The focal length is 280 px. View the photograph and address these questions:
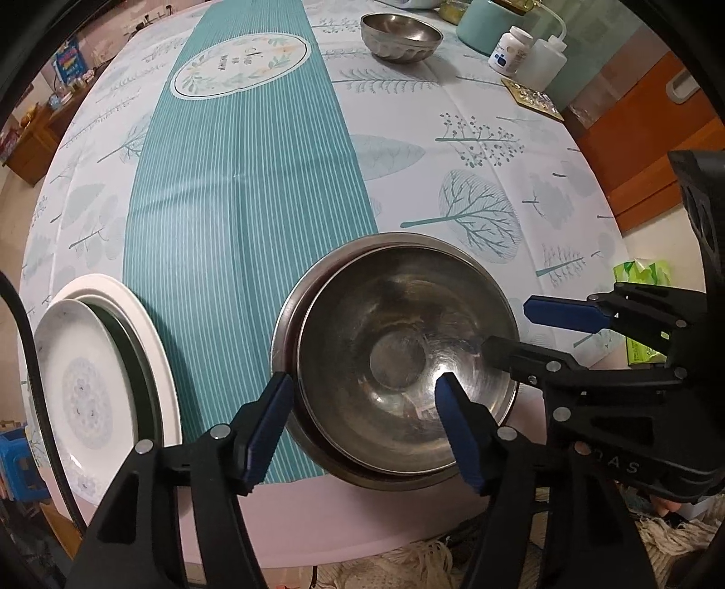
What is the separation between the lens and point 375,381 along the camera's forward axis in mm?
161

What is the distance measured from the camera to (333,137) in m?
0.227

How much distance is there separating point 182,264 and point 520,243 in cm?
30.1

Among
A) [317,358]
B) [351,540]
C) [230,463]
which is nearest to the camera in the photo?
[230,463]

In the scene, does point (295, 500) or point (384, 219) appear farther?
point (384, 219)

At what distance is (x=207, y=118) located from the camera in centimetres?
21.7

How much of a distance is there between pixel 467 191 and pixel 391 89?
160 millimetres

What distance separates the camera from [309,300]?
141 millimetres

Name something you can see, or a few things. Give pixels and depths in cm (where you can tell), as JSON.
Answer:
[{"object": "clear squeeze bottle", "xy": [543, 59]}, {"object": "teal container", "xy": [485, 17]}, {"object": "patterned plate", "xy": [91, 385]}, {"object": "white pill bottle", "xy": [509, 49]}, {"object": "blister pack", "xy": [533, 99], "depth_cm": 28.8}]

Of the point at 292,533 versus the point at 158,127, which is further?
the point at 158,127

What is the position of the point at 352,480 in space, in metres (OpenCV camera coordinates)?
(-0.005, 0.096, 0.132)

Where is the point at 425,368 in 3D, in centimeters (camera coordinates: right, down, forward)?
(4.0, 3.8, 16.5)

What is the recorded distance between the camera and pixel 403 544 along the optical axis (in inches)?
6.64

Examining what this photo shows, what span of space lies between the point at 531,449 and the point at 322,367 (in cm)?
10.7

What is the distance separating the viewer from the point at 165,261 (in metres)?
0.187

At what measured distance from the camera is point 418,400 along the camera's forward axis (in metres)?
0.158

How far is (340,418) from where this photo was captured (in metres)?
0.138

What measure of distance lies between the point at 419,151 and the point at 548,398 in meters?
0.239
